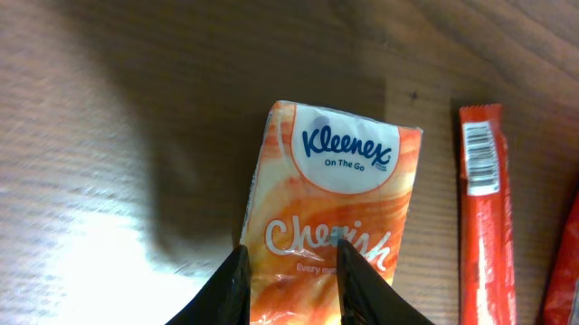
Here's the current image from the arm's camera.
> Trimming one side off the image so that the part of the red bag at (562,308) is cut out, which side goes, the right or left?
right
> For someone standing in front of the camera and facing it, is the printed barcode at (481,157) to their right or left?
left
> Suppose the picture is shown in a mirror. Does the red stick packet at (487,266) then appear on the left?
yes
> Want the red bag at (562,308) farther from the image centre? Push it from which side, left or right?
left
> Would shifting the gripper slightly rightward, as seen by the camera, bring it nearer to the red stick packet at (487,266)?
yes
